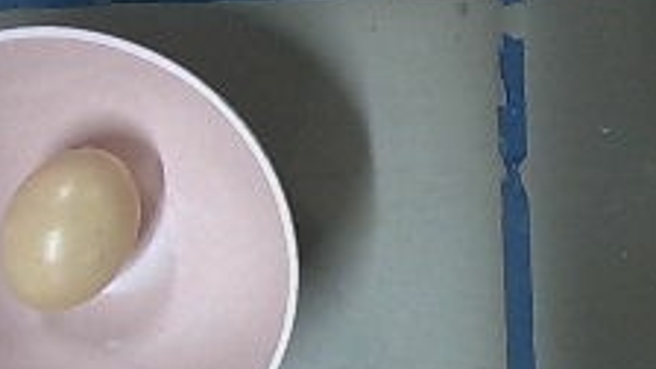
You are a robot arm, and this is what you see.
(1) Holding the camera still, in which sideways direction must the egg located at (71, 215) be moved to be centred in the image? Answer in JSON.
Solution: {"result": "right"}
(2) Can you confirm whether the egg located at (71, 215) is narrower than 0.1 m? Answer in JSON.
Solution: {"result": true}
